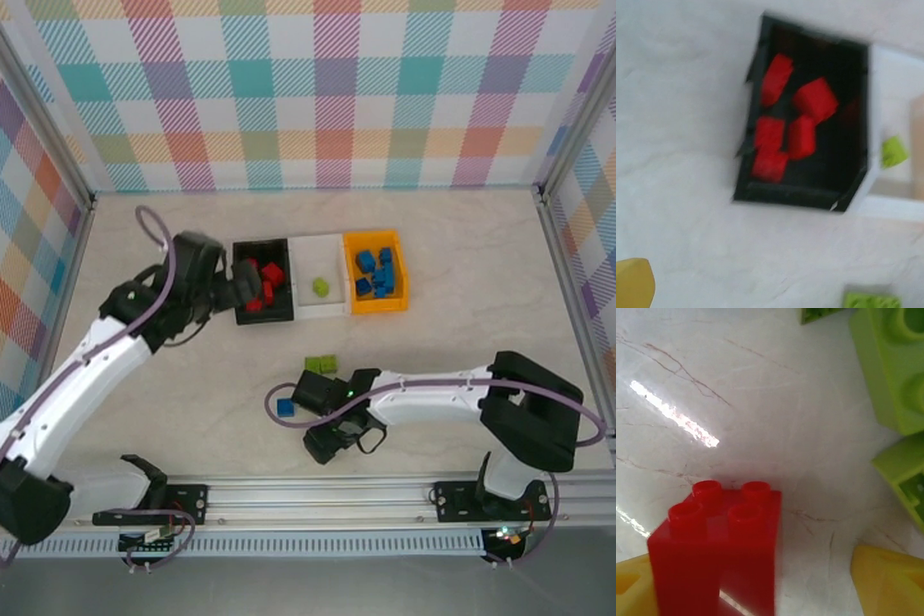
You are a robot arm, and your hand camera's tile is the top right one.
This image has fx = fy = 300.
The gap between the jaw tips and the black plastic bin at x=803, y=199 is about 20.6 centimeters.
